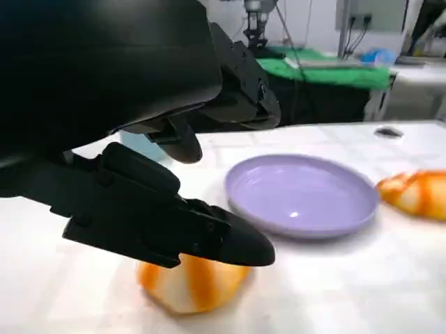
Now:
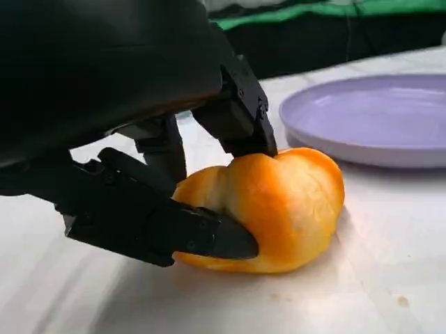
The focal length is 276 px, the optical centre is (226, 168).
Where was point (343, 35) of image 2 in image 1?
[291, 93]
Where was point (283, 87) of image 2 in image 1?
[232, 143]
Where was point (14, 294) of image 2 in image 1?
[29, 309]
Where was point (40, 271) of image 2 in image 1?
[45, 293]
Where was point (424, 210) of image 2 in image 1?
[291, 267]
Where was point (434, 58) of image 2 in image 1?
[346, 135]
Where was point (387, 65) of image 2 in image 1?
[313, 135]
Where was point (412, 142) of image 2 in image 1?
[303, 215]
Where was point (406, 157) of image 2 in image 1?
[286, 234]
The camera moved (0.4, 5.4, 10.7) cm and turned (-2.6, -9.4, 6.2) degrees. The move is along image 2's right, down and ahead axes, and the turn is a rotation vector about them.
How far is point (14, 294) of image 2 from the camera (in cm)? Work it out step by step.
Match in image 1: (29, 309)
Lens distortion: small
Without the rotation = (29, 309) rotated by (2.6, 9.4, -6.2) degrees = (107, 298)
Shift in x = 107 - 14 = 93 px
Pixels from centre = 107 - 226 = -119 px
Depth = (focal length * move right - pixels from centre * move ahead) / shift = (276 * 0.4 - (-119) * 10.7) / 93 = (110.4 - (-1273.3)) / 93 = 1383.7 / 93 = 14.9 cm
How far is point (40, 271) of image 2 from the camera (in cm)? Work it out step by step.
Match in image 1: (45, 293)
Lens distortion: small
Without the rotation = (45, 293) rotated by (2.6, 9.4, -6.2) degrees = (119, 283)
Shift in x = 119 - 40 = 79 px
Pixels from centre = 119 - 226 = -107 px
Depth = (focal length * move right - pixels from centre * move ahead) / shift = (276 * 0.4 - (-107) * 10.7) / 79 = (110.4 - (-1144.9)) / 79 = 1255.3 / 79 = 15.9 cm
